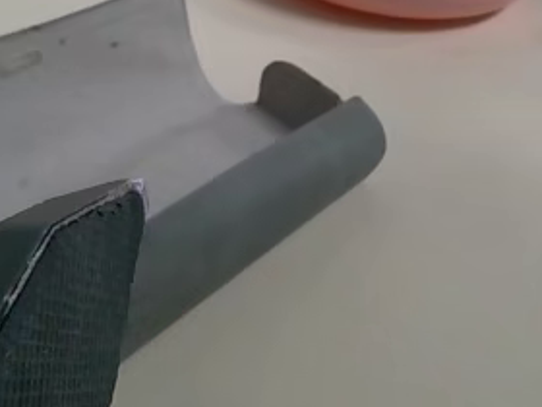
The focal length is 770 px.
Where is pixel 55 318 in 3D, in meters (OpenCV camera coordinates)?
(-0.021, 0.011, 0.077)

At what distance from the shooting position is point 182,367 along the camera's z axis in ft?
0.699

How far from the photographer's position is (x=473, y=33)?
0.386m

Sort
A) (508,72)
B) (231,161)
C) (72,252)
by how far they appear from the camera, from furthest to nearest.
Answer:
(508,72) > (231,161) > (72,252)

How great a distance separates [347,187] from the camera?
0.877 ft

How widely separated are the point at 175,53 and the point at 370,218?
109 millimetres

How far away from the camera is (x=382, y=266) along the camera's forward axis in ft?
0.821

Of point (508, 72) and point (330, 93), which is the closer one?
point (330, 93)

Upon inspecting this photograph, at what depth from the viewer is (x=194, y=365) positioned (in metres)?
0.214

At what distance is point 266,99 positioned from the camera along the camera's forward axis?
0.298m

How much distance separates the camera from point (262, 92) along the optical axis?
298mm

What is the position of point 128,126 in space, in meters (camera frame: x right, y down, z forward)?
(-0.053, -0.029, 0.291)

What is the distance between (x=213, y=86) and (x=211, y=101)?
0.014 metres

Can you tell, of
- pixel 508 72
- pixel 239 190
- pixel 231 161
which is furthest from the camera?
pixel 508 72

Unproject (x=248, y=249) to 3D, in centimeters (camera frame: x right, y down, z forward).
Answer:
(-0.6, 1.4, 23.5)

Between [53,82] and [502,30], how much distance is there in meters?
0.239

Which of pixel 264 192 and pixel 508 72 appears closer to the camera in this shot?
pixel 264 192

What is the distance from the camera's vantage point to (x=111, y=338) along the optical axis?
93 mm

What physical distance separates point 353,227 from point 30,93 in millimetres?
123

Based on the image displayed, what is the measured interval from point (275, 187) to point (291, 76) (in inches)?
2.55

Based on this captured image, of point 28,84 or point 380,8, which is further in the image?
point 380,8

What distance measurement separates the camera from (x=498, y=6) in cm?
39.3

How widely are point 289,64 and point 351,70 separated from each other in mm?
65
